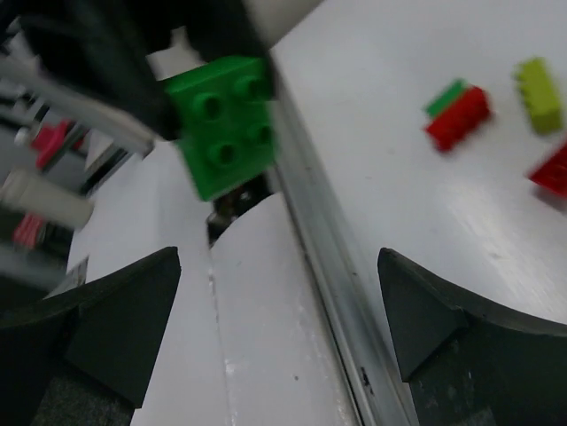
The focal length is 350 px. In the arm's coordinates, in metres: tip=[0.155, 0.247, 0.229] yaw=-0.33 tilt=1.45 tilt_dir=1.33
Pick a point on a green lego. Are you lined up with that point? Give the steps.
Green lego: pixel (227, 145)
Spot straight below the gripper: (431, 338)
Error right in the image ≈ 0.012 m (measured parallel to the ground, though from here the point appears left of the landing spot)
Error up in the image ≈ 0.022 m
Image right, in the arm's axes = (cos(yaw), sin(yaw)) = (cos(-0.33), sin(-0.33)) = (0.946, -0.324)
Image up, in the arm's axes = (-sin(yaw), cos(yaw)) = (0.324, 0.946)
Move = error right × image right + error up × image up = 0.012 × (0.946, -0.324) + 0.022 × (0.324, 0.946) = (0.018, 0.017) m
New position = tip + move = (0.155, 0.247) + (0.018, 0.017) = (0.173, 0.264) m
Distance to move = √(0.018² + 0.017²) = 0.025 m
Lined up (within 0.02 m)? 0.025 ≥ 0.02, so no
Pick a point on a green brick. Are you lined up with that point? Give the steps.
Green brick: pixel (455, 89)
Spot straight below the gripper: (431, 338)
Error right in the image ≈ 0.082 m
Error up in the image ≈ 0.228 m
Image right, in the arm's axes = (cos(yaw), sin(yaw)) = (cos(-0.33), sin(-0.33)) = (0.946, -0.324)
Image up, in the arm's axes = (-sin(yaw), cos(yaw)) = (0.324, 0.946)
Move = error right × image right + error up × image up = 0.082 × (0.946, -0.324) + 0.228 × (0.324, 0.946) = (0.151, 0.189) m
New position = tip + move = (0.155, 0.247) + (0.151, 0.189) = (0.306, 0.436) m
Distance to move = √(0.151² + 0.189²) = 0.242 m
Lined up (within 0.02 m)? 0.242 ≥ 0.02, so no
